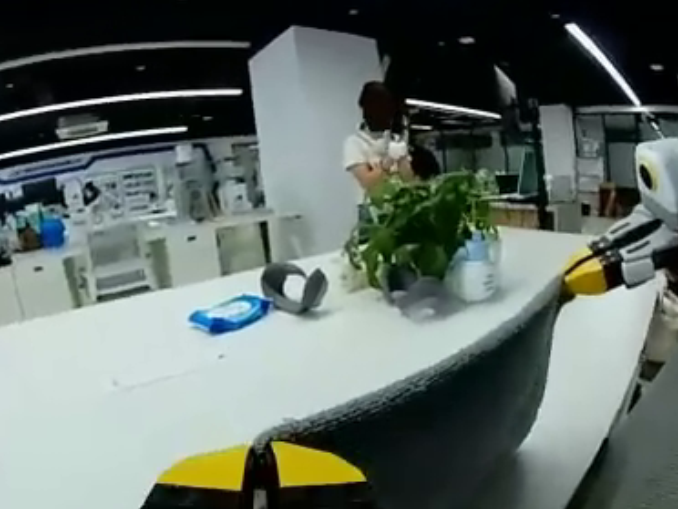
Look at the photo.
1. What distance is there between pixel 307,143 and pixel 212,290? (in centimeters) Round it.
Approx. 260 cm
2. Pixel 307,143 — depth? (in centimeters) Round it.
Approx. 345 cm
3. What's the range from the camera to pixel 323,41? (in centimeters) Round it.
Approx. 344 cm
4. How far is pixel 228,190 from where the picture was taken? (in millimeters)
Approx. 3762 mm
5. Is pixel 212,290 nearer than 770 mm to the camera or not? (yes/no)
No
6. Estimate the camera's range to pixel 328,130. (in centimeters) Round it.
Approx. 353 cm
